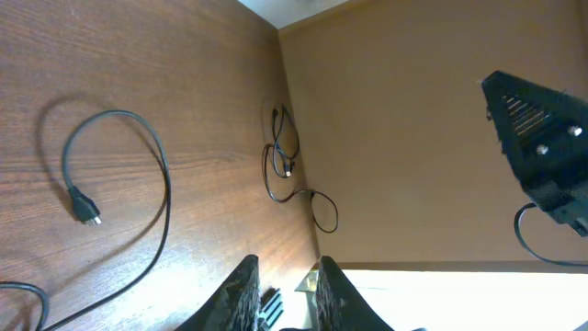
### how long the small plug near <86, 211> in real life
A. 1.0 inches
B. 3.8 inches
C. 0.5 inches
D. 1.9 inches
D

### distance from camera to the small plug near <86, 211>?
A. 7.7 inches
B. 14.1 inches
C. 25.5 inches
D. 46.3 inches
B

